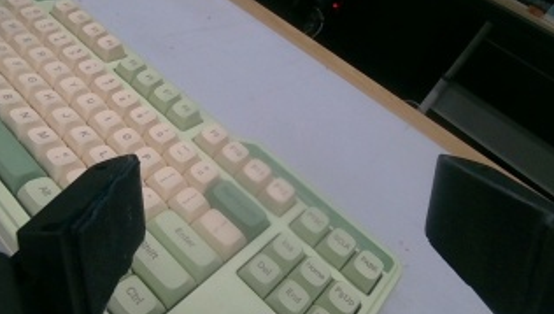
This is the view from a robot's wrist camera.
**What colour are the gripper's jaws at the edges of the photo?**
The gripper's jaws are black.

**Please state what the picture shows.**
The picture shows a gripper's view of a computer keyboard resting on a light-coloured desk.

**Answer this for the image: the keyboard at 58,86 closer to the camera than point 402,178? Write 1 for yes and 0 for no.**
1

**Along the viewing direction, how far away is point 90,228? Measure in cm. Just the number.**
6.8

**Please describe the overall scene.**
A keyboard with cream and green keys lies on a pale desk with a wooden-looking edge. Two dark gripper jaws appear at the lower left and right of the view. The area beyond the desk is dark.

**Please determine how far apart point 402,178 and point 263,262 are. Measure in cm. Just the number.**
21.0

